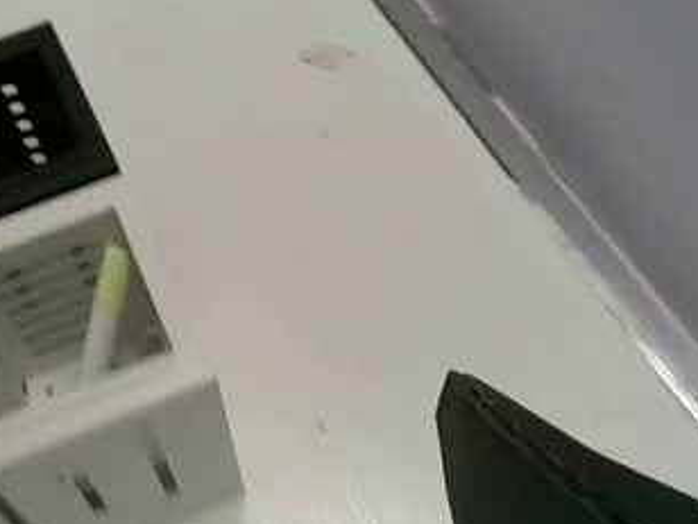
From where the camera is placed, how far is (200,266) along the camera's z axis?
50.4 centimetres

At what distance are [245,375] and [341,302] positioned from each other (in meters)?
0.07

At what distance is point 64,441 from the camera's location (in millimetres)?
310

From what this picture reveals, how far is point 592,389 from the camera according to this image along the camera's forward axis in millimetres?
464

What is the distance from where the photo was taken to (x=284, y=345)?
47.6cm

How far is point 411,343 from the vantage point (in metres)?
0.48

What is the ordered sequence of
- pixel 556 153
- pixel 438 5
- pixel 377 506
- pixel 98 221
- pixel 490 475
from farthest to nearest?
pixel 438 5 > pixel 556 153 > pixel 377 506 > pixel 98 221 > pixel 490 475

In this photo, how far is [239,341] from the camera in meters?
0.48

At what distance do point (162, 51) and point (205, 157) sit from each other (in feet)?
0.34

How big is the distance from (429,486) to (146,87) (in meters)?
0.32

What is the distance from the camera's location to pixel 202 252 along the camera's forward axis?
509 mm

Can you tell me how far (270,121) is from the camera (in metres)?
0.57

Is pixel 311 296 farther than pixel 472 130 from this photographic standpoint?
No

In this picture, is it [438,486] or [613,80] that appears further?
[613,80]

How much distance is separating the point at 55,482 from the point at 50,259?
96mm

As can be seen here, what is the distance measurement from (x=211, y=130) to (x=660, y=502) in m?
0.49

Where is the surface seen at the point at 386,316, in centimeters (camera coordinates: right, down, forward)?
(1.9, 3.0, 48.7)

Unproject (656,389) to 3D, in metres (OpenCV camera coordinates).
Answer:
(0.153, 0.064, 0.465)

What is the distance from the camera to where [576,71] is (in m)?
0.52

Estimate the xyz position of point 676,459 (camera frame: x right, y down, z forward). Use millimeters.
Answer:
(156, 95, 444)

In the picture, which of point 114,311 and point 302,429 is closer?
point 114,311

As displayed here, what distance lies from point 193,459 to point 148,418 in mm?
53

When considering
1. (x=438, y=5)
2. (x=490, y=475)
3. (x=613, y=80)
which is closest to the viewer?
(x=490, y=475)
